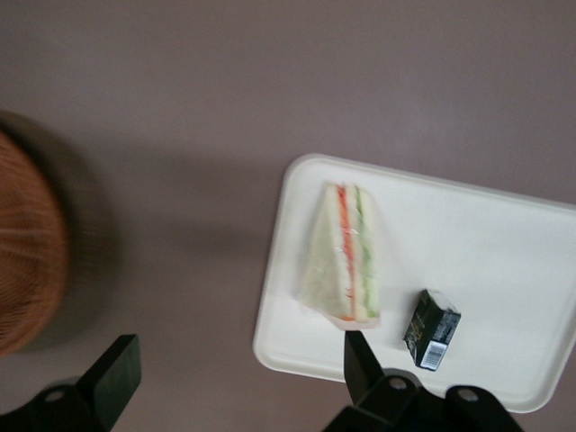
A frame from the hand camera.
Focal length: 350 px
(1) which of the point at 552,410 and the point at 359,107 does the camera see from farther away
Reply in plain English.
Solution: the point at 552,410
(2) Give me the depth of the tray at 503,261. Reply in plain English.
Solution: About 15.7 inches from the camera.
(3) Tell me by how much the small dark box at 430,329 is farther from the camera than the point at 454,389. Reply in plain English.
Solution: 10.4 inches farther.
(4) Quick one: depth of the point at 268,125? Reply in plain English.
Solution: Estimated at 14.7 inches.
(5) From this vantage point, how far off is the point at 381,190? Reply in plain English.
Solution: That's 15.2 inches.
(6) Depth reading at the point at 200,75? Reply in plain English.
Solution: Somewhere near 14.3 inches.
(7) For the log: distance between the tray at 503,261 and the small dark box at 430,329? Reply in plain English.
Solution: Roughly 4.9 inches.
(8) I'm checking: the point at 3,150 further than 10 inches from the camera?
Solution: yes
